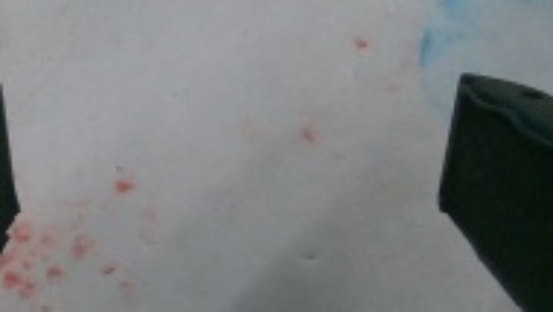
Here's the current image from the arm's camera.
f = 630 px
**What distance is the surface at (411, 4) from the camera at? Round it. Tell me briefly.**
Along the camera's viewing axis, the surface at (411, 4) is 17 centimeters out.

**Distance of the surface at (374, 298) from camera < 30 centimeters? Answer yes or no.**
Yes

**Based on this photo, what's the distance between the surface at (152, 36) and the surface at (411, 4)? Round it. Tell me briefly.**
Straight-line distance, the surface at (152, 36) to the surface at (411, 4): 7 centimeters.

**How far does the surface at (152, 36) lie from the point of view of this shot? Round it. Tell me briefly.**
The camera sees the surface at (152, 36) at a depth of 17 centimeters.

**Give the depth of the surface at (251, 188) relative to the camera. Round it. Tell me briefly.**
The surface at (251, 188) has a depth from the camera of 15 centimeters.

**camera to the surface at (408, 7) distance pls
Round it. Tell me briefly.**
The surface at (408, 7) has a depth from the camera of 17 centimeters.

